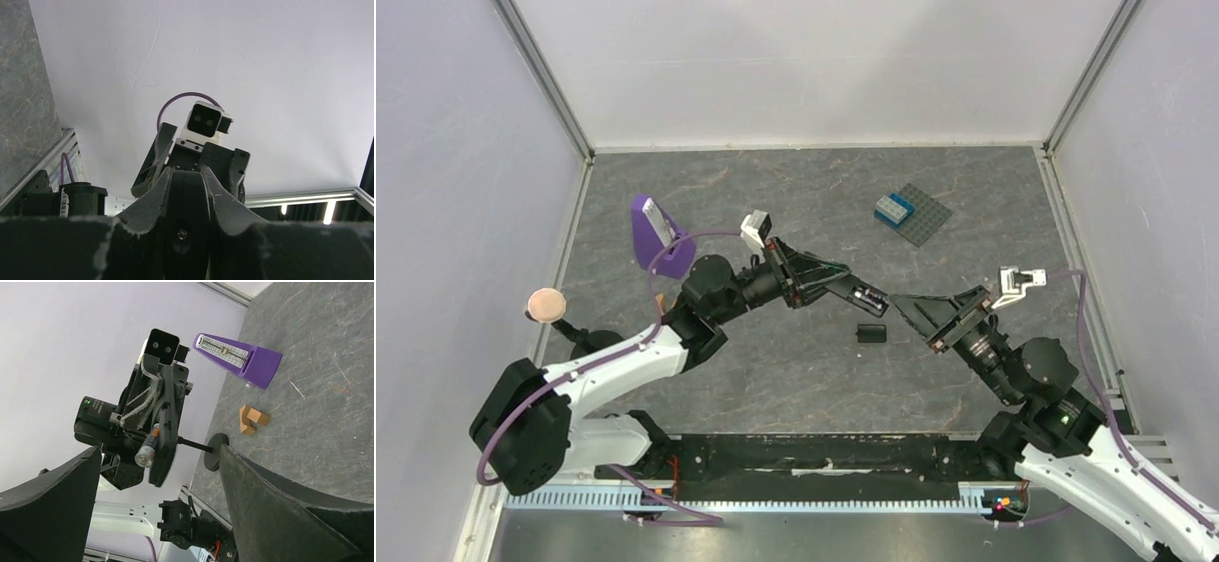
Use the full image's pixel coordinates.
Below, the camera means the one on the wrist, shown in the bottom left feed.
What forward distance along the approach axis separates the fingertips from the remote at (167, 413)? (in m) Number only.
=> 0.040
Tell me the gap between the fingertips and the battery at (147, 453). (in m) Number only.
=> 0.009
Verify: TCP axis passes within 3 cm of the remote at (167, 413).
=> yes
